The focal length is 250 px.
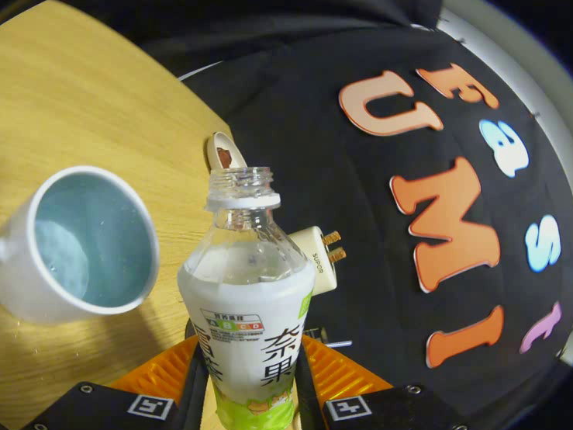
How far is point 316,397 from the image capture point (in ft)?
0.240

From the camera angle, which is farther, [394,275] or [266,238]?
[394,275]

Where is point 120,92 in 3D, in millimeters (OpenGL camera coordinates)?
(-238, 220, -279)

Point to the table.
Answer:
(61, 91)

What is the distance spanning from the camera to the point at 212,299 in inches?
3.06

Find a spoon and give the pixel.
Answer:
[222, 150]

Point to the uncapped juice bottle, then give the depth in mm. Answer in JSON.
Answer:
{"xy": [247, 309], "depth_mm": 78}

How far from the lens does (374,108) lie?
69.2 cm

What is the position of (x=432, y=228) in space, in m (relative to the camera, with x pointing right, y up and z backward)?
(0.385, -0.032, -0.590)

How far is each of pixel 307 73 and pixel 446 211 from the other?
0.671 metres

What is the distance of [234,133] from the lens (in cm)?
77.7

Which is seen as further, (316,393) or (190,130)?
(190,130)

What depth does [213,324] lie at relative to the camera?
0.083m

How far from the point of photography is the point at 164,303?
0.224 m

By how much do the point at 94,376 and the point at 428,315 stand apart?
0.713 m

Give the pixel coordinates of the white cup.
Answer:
[77, 247]

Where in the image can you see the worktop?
(7,116)

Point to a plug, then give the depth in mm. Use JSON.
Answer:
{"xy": [321, 255], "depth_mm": 377}

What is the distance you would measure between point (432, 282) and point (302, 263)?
2.079ft

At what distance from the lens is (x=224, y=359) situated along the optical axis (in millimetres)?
89

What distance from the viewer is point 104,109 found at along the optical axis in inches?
9.38

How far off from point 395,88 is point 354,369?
887mm

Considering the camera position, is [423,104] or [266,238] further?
[423,104]
